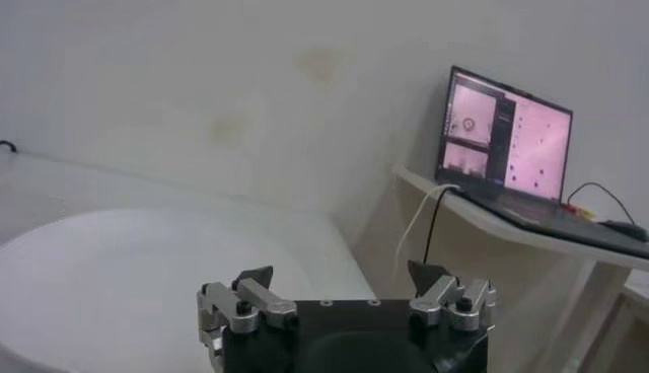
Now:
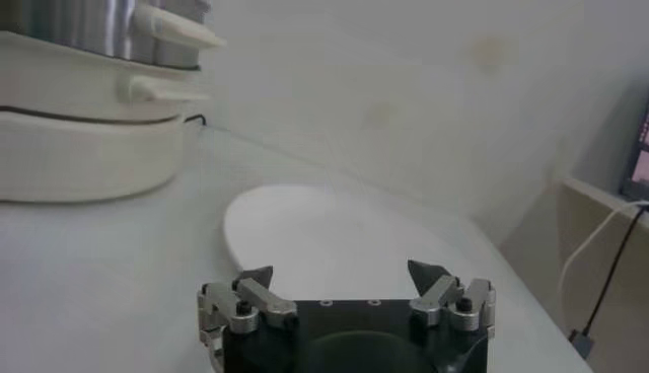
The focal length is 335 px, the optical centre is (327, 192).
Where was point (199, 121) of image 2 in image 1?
[5, 147]
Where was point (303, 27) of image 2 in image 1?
[124, 40]
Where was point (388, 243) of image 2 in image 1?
[220, 257]
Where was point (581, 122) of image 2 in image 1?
[404, 120]
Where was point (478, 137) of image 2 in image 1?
[320, 141]
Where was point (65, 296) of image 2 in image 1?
out of view
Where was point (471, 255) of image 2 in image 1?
[314, 254]
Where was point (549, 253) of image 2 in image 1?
[398, 238]
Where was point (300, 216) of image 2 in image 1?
[116, 243]
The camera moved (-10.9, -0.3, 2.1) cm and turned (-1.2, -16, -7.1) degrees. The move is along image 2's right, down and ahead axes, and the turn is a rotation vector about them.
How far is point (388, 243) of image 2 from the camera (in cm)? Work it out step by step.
In image 1: (220, 257)
Lens distortion: small
Without the rotation = (220, 257) rotated by (1.2, 16, 7.1) degrees = (311, 239)
Disparity in x = 311 - 388 = -77 px
Pixels from centre = 311 - 327 = -16 px
Depth = (focal length * move right - pixels from centre * move ahead) / disparity = (335 * (-10.9) - (-16) * 2.1) / (-77) = (-3651.5 - (-33.6)) / (-77) = -3617.9 / (-77) = 47.0 cm
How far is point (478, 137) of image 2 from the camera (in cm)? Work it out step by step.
In image 1: (320, 141)
Lens distortion: small
Without the rotation = (320, 141) rotated by (1.2, 16, 7.1) degrees = (423, 137)
Disparity in x = 423 - 478 = -55 px
Pixels from centre = 423 - 327 = 96 px
Depth = (focal length * move right - pixels from centre * move ahead) / disparity = (335 * (-10.9) - 96 * 2.1) / (-55) = (-3651.5 - 201.6) / (-55) = -3853.1 / (-55) = 70.1 cm
